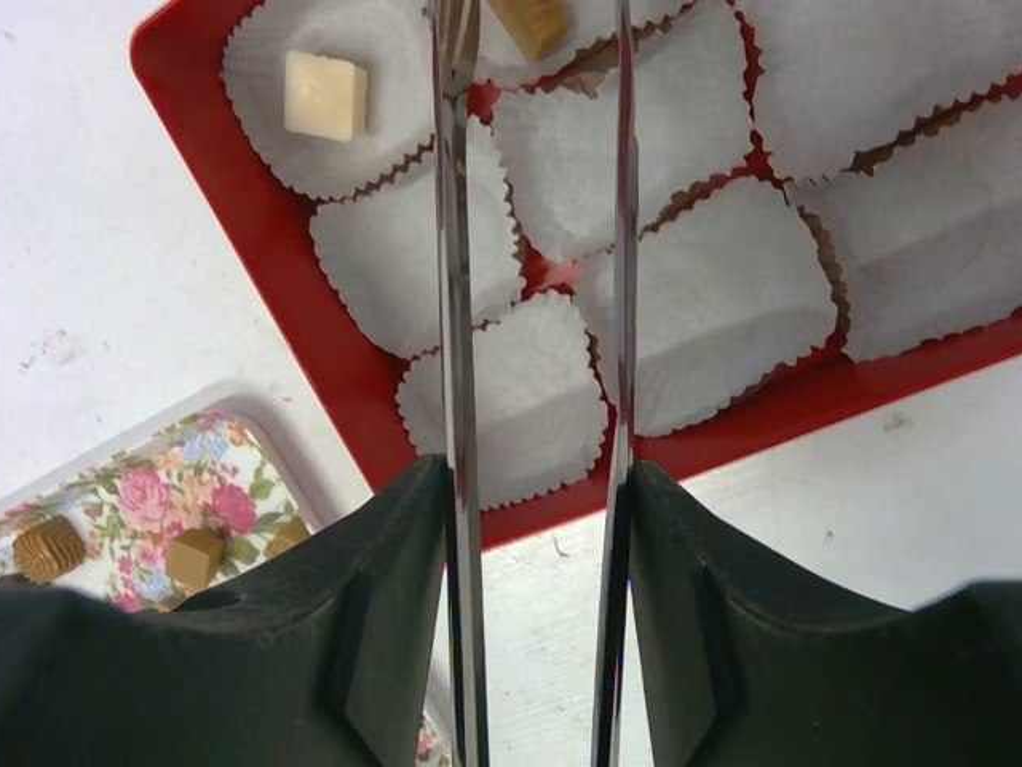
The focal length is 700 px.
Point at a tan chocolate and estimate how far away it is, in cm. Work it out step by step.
Pixel: (48, 547)
Opposite edges: (33, 526), (62, 574)
Size in the image = sqrt((62 - 33)^2 + (574 - 526)^2) = 56 px
Actual size: about 2.7 cm
Depth = focal length * actual size / size in the image = 700 * 2.7 / 56 = 33.8 cm
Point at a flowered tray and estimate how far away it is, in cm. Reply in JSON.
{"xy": [198, 478], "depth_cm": 32.8}
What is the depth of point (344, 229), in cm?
26.4
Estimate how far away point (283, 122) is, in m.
0.253
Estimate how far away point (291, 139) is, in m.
0.255
